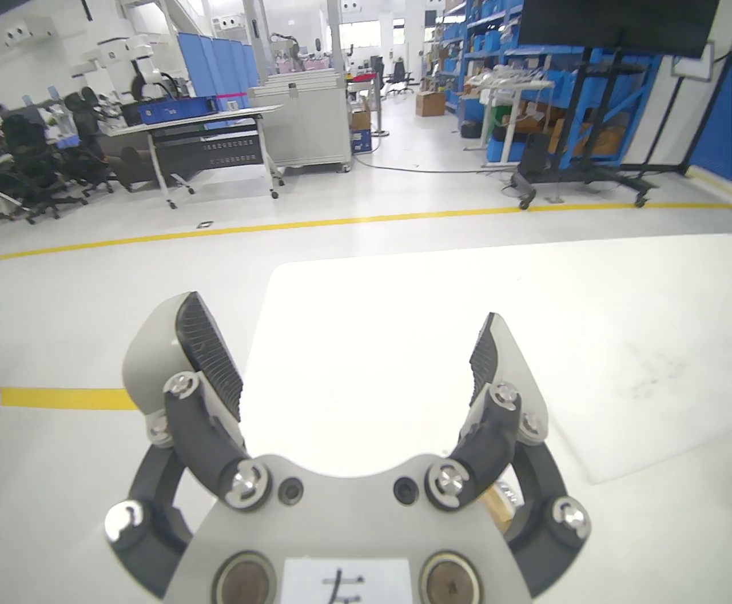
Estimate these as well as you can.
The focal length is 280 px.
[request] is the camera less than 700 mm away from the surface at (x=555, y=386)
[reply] yep
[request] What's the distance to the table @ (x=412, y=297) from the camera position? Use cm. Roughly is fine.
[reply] 43 cm
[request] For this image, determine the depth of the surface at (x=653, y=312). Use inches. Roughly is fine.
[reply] 14 in
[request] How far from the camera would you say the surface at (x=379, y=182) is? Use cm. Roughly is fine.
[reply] 274 cm
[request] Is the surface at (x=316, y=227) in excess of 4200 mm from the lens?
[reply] nope
